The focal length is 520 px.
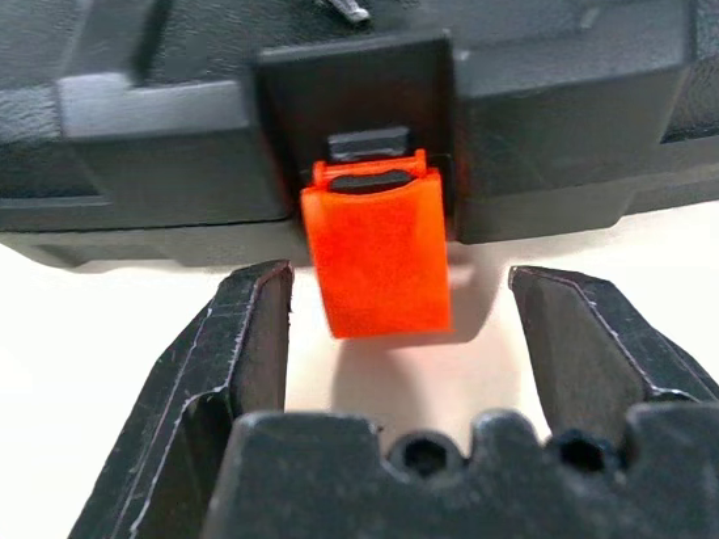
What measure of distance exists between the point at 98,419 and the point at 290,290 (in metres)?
0.061

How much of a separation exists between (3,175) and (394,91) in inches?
3.04

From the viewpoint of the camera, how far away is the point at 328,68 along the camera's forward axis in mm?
86

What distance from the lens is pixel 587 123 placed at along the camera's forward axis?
83mm

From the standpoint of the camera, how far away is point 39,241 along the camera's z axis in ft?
0.395

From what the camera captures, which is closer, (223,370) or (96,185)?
(223,370)

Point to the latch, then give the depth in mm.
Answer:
(379,255), 101 mm

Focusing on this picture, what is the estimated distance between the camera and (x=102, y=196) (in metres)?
0.100

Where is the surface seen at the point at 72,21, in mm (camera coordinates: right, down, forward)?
(-55, -48, 99)

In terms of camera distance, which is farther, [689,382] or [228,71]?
[228,71]

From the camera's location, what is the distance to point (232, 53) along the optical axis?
87 millimetres

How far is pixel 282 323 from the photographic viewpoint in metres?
0.105

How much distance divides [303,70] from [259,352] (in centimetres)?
4.7

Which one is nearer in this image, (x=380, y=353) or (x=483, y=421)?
(x=483, y=421)

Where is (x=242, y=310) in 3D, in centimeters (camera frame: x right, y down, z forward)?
(-1.8, 0.6, 8.2)

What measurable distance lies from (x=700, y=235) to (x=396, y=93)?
8.3 centimetres

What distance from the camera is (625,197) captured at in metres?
0.103

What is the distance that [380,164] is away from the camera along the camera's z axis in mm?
96
